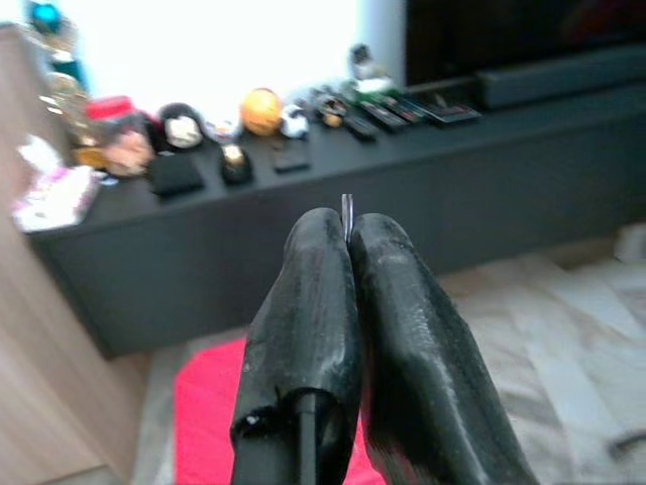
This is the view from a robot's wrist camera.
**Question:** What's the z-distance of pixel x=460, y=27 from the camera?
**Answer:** about 37.6 in

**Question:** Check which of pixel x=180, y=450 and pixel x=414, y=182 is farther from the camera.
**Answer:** pixel x=414, y=182

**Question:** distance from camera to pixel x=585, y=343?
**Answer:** about 42.7 in

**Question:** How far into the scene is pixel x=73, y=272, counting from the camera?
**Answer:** about 31.5 in

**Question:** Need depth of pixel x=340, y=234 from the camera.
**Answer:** about 3.2 in

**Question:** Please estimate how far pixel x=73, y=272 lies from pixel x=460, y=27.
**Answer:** about 39.3 in

